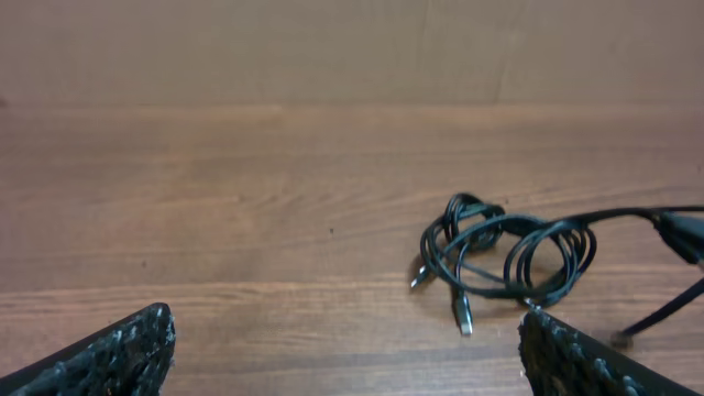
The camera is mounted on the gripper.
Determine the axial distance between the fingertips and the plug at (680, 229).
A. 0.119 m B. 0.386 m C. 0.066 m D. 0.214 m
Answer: A
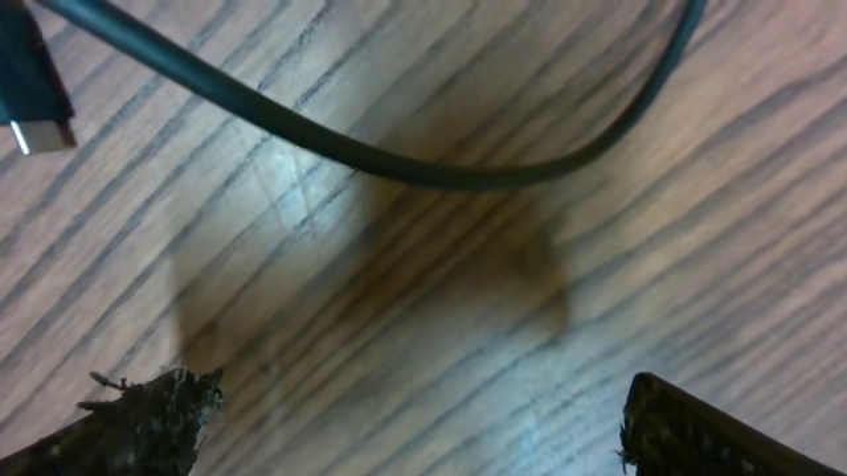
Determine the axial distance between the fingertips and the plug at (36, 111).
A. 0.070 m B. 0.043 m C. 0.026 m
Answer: C
